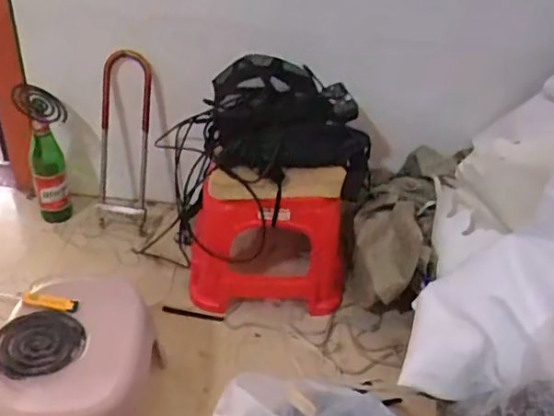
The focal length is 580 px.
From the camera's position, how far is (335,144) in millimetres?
1203

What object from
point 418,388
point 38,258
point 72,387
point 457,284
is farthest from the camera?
point 38,258

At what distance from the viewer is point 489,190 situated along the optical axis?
3.866 ft

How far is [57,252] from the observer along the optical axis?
1.251 meters

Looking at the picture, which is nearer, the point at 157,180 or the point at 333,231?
the point at 333,231

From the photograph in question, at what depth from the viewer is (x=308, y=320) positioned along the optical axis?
1233 mm

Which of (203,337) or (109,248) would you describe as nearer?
(203,337)

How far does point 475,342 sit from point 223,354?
46.8cm

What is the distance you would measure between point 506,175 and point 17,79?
1.053 m

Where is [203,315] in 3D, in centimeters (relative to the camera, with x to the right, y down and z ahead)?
(-14.7, 21.6, 117.0)

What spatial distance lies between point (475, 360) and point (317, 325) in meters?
0.346

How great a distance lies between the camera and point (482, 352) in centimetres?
99.6

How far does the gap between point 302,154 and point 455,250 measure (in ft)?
1.200

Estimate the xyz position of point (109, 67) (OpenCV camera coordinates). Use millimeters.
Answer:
(-352, -296, 1224)

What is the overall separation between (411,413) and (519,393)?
23.0 centimetres

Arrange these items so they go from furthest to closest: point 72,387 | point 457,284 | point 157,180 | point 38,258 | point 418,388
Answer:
1. point 157,180
2. point 38,258
3. point 457,284
4. point 418,388
5. point 72,387

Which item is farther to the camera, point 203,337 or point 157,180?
point 157,180

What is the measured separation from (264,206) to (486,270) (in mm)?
442

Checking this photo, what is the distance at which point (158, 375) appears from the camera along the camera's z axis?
108.2 cm

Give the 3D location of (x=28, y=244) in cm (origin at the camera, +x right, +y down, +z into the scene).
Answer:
(-55.9, 8.2, 130.5)

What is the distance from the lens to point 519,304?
1010 millimetres

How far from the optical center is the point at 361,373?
3.592ft

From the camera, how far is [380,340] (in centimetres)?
115.1
